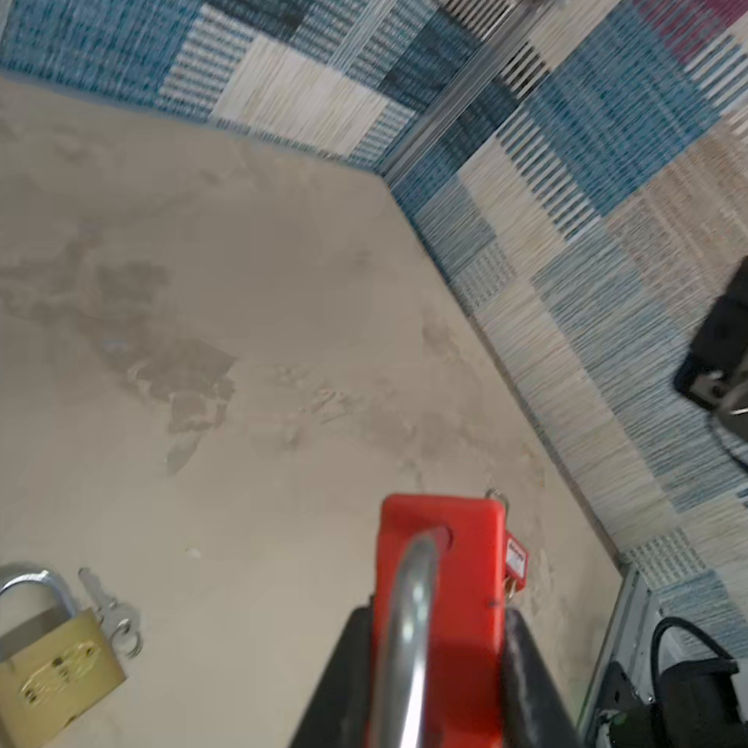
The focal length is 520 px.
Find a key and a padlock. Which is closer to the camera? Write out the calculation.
Key: at (120, 615), depth ≈ 28.5 cm
Padlock: at (64, 673), depth ≈ 24.3 cm
Compare the depths: 24.3 < 28.5
Closer: padlock
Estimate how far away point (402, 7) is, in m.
0.659
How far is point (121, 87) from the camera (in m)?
0.533
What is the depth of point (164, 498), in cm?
33.6
